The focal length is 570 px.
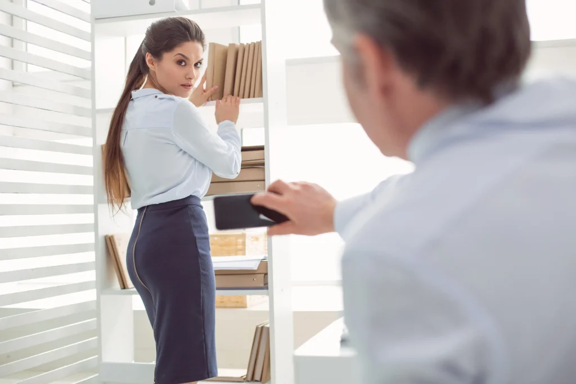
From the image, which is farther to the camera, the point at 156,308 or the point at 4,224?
the point at 4,224

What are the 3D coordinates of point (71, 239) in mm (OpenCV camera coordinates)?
(-1268, 277, 3357)

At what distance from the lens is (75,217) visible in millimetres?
3430

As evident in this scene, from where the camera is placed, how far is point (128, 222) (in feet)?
8.73

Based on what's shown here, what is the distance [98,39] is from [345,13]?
7.69ft

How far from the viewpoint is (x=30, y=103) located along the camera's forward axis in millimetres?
2424

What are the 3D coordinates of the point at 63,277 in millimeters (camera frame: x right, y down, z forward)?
(-1317, 501, 3355)

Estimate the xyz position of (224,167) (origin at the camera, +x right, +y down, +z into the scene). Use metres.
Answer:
(-0.23, -0.09, 2.04)

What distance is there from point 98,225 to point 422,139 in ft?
7.26

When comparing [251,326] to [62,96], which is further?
[62,96]

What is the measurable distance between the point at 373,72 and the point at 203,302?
166cm

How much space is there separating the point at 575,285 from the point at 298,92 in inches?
106

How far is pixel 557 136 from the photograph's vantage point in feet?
1.17

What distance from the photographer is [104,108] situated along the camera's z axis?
2443mm

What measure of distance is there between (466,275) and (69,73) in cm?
269

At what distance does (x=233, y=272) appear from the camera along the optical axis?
89.5 inches

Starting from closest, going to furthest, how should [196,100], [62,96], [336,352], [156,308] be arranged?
[336,352], [156,308], [196,100], [62,96]

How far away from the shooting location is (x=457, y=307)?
32 centimetres

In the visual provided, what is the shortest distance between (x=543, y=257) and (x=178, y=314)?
1.71 m

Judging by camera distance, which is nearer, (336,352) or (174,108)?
(336,352)

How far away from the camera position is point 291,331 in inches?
96.7

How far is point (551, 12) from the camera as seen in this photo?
2857 millimetres

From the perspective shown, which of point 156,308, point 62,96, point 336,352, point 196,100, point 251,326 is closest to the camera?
point 336,352
